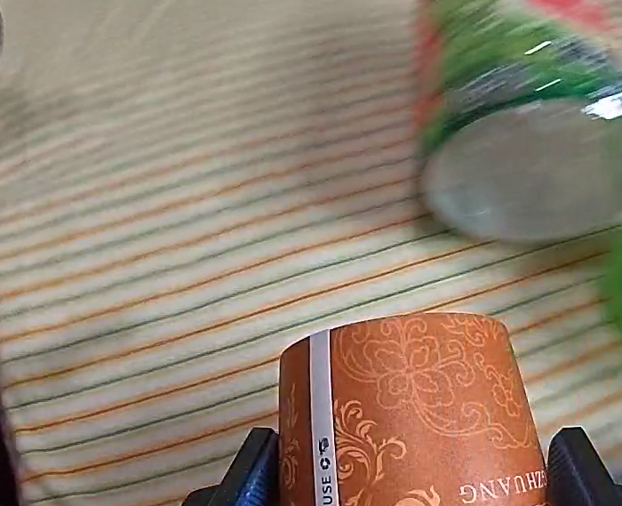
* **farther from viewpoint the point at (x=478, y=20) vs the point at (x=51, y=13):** The point at (x=51, y=13).
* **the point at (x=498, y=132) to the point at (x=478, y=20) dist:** 39 mm.
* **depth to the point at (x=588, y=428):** 160 mm.
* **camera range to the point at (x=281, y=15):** 255 mm.
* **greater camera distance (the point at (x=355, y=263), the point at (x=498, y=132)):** The point at (x=355, y=263).
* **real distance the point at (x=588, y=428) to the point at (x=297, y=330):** 104 mm.
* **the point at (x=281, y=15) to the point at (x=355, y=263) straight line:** 140 mm.
